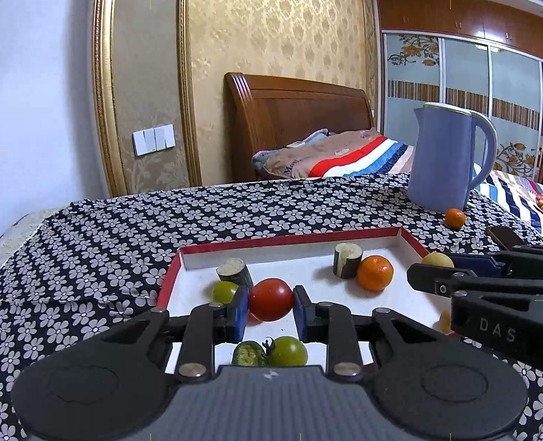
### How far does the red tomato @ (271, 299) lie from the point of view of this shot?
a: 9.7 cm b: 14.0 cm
b

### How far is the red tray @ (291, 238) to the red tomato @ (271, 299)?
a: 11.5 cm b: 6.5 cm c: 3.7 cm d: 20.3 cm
d

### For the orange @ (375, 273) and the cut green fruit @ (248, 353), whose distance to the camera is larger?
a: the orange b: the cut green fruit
a

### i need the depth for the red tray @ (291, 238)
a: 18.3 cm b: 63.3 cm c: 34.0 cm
c

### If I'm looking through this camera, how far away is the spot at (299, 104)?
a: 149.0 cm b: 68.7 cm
a

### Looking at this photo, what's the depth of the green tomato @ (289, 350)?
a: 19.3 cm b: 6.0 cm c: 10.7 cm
a

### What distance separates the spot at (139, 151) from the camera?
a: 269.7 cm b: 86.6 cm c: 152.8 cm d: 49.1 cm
b

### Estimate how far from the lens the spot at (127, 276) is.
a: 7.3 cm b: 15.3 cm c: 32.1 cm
c

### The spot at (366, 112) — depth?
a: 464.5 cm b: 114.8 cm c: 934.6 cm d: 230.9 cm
d

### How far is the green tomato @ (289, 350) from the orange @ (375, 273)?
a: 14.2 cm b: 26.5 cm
a

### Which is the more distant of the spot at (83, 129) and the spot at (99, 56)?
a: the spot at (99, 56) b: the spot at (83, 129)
b

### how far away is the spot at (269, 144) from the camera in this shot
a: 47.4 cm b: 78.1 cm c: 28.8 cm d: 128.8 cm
d

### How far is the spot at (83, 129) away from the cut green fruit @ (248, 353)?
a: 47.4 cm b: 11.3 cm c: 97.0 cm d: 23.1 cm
c

